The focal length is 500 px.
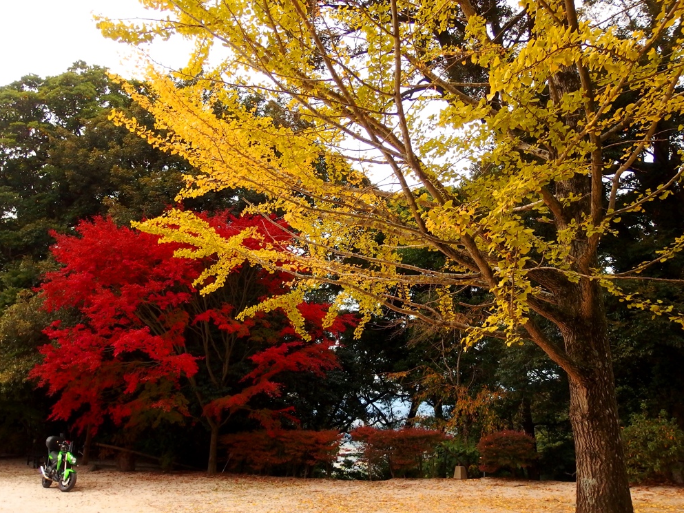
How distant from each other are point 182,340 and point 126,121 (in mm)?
5230

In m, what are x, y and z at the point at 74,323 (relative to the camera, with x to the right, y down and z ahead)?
(-4.68, 1.18, 8.71)

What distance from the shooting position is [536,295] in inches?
144

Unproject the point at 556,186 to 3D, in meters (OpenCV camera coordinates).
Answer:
(1.78, -0.58, 4.18)

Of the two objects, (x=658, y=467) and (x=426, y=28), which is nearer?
(x=426, y=28)

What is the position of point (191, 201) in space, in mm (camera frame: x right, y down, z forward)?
(-3324, -1214, 11008)

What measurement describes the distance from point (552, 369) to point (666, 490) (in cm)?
230

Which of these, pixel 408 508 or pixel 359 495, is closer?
pixel 408 508

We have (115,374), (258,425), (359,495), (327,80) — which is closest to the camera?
(327,80)

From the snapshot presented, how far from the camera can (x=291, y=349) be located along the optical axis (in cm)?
903

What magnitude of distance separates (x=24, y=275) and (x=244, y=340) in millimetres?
4701

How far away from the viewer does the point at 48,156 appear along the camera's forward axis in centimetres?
1155

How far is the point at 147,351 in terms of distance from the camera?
7.19 m

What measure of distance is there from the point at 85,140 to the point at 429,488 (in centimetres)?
1019

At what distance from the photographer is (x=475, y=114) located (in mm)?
2214

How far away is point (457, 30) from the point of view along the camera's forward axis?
5.55 metres

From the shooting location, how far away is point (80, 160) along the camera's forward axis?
35.9ft

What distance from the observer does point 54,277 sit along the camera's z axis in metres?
7.71

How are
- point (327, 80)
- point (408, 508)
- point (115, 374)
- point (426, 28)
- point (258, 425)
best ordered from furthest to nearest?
1. point (258, 425)
2. point (115, 374)
3. point (408, 508)
4. point (426, 28)
5. point (327, 80)

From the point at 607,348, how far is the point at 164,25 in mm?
3549

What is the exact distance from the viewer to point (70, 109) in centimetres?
1246

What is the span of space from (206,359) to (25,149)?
741 cm
